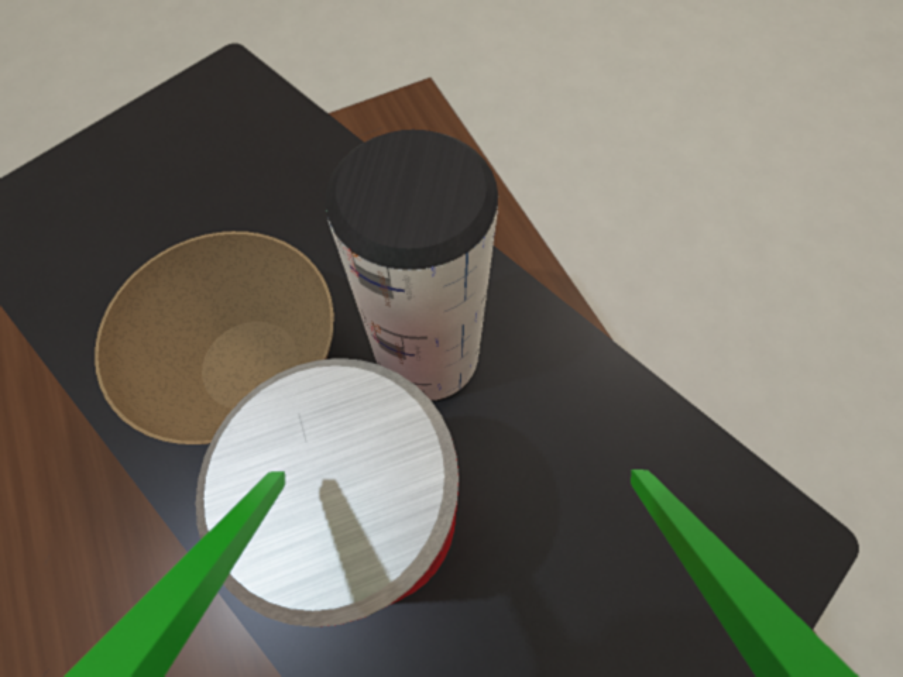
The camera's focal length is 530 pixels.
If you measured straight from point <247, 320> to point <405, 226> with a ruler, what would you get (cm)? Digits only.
16

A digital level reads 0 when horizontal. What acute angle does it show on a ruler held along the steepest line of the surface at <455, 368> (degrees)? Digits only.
90

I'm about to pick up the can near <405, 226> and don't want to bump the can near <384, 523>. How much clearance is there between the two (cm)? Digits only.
2

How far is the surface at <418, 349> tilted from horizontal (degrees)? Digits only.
90

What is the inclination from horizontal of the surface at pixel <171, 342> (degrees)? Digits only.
54

